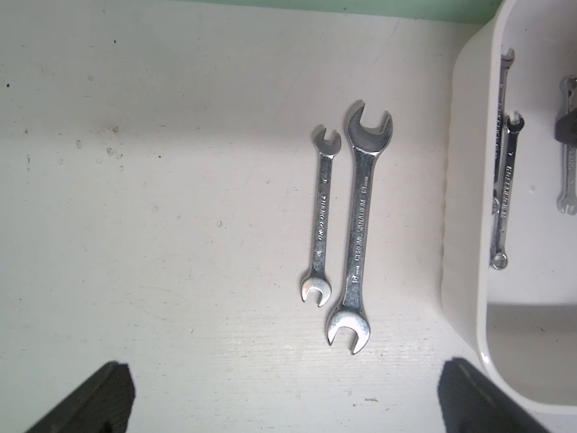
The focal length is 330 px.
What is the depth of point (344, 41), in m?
0.243
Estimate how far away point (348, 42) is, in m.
0.243
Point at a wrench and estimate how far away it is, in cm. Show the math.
Location: (314, 282)
Edges: (316, 290), (325, 141)
Apparent size = √((325 − 316)² + (290 − 141)²) = 149 px
Physical size ≈ 10.4 cm
Distance = focal length × physical size / apparent size = 330 × 10.4 / 149 = 23.0 cm
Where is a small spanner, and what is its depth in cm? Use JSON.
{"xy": [567, 203], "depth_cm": 25.3}
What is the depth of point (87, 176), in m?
0.235
